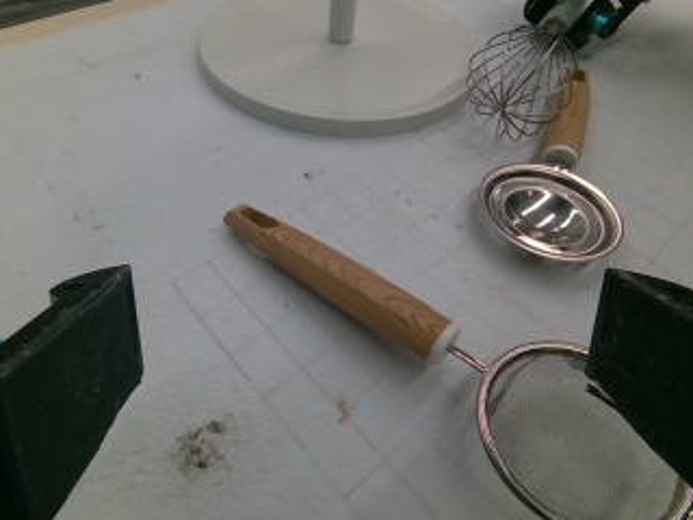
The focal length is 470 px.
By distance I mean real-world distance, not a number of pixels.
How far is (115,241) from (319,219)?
103 mm

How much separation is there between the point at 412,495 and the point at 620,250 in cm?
17.4

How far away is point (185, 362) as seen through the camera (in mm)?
190

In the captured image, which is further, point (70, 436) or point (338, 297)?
point (338, 297)

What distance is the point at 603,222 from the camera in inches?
9.86

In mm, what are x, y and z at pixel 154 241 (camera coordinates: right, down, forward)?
(-95, -9, 228)

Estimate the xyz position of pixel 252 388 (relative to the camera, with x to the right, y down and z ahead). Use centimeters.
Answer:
(-3.8, 5.2, 18.7)

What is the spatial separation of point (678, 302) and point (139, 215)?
0.746 feet

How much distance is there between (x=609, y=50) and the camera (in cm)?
40.2

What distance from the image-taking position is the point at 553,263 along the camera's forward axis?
24.6 centimetres

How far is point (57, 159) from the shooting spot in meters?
0.258

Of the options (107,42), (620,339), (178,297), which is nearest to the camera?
(620,339)

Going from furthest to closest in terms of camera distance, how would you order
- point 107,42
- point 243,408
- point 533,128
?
point 107,42
point 533,128
point 243,408

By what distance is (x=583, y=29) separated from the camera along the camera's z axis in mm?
384

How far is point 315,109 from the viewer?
0.291 meters

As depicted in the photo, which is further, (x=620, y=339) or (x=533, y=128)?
(x=533, y=128)

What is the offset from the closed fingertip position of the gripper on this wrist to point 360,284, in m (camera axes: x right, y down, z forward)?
(0.003, 0.003, 0.082)

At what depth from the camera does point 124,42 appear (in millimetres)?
343

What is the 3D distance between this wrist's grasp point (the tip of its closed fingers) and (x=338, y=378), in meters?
0.090

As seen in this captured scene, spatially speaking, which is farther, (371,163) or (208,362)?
(371,163)

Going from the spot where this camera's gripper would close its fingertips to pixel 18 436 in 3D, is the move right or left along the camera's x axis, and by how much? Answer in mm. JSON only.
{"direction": "left", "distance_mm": 41}

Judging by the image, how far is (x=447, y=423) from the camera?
18.7 centimetres

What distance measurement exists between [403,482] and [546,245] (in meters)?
0.134

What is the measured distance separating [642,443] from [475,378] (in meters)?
0.067

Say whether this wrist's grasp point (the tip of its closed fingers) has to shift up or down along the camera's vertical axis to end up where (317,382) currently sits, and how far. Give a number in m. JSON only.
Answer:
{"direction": "down", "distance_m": 0.043}

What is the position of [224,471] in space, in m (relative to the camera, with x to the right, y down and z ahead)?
(-0.044, 0.076, 0.166)

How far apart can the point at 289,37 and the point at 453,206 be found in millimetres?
188
